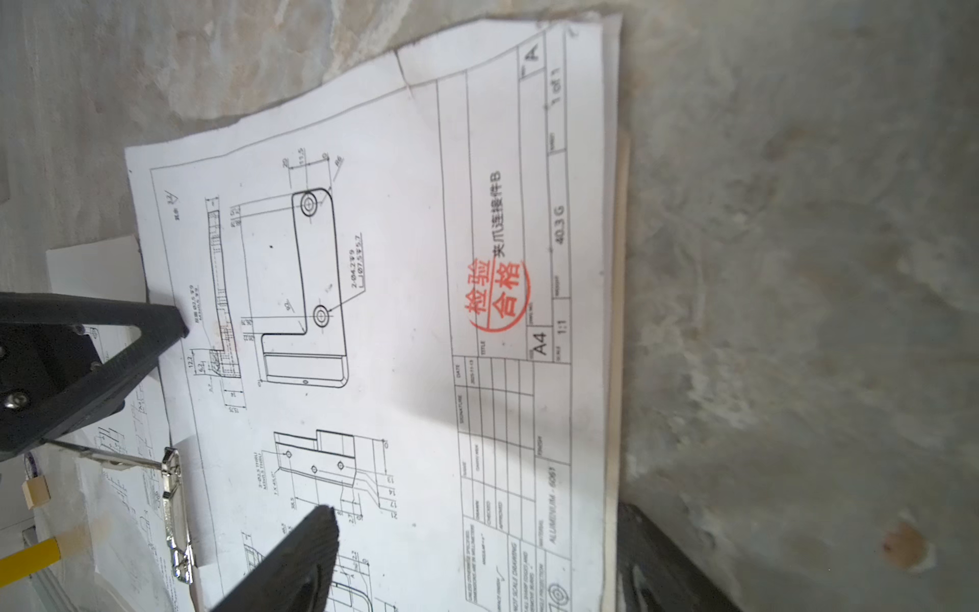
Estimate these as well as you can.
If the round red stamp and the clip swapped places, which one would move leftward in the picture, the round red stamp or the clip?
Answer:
the round red stamp
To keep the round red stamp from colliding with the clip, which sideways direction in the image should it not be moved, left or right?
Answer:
left
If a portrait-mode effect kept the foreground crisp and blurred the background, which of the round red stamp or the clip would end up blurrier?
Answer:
the clip
